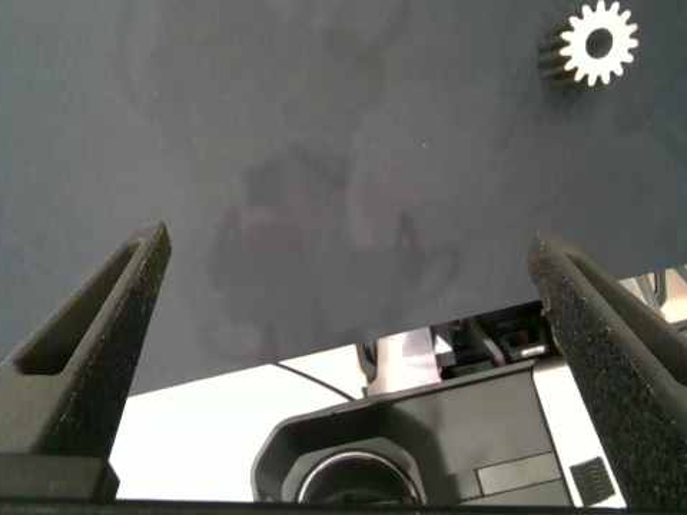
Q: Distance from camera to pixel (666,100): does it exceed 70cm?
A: No
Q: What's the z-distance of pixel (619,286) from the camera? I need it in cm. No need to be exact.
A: 11cm
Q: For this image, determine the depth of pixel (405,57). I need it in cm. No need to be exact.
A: 27cm
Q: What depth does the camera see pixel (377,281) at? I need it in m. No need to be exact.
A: 0.30m
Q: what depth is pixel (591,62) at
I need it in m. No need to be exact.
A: 0.26m
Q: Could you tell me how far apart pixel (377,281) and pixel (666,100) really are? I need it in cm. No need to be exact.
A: 21cm
